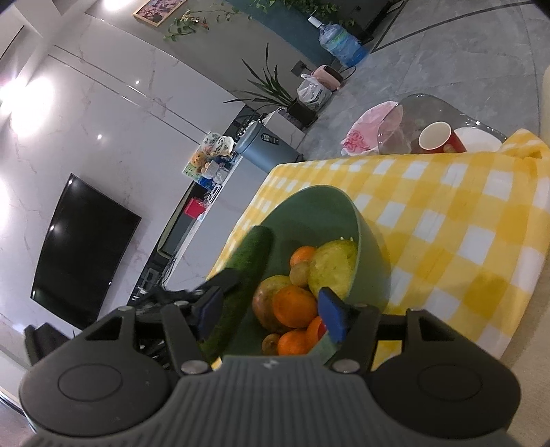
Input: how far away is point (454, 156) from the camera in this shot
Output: 20.8 cm
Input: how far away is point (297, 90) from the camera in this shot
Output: 183.9 cm
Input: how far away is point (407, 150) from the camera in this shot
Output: 55.3 cm
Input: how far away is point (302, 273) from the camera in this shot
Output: 24.2 cm
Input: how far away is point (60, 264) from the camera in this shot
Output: 152.3 cm
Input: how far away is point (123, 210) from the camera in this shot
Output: 164.5 cm
